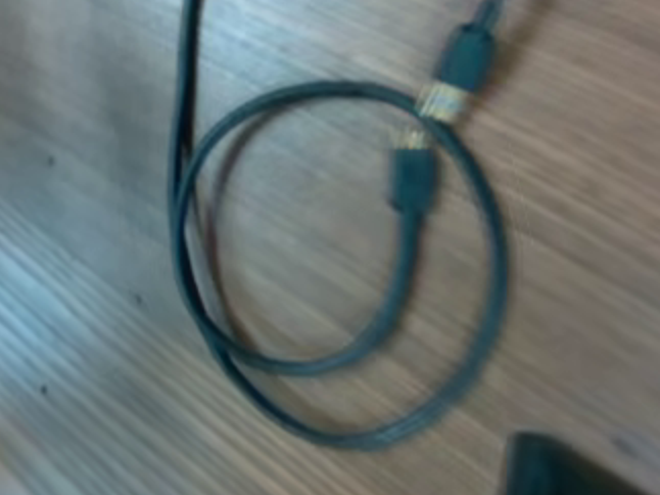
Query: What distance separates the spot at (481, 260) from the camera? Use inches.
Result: 9.5 inches
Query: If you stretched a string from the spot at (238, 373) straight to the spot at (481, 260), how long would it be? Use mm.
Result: 105 millimeters
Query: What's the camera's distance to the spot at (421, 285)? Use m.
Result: 0.247 meters
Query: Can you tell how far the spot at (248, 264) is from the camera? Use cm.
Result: 26.7 centimeters
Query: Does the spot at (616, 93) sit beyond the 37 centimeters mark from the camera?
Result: No
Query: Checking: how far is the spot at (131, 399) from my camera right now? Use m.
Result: 0.291 meters
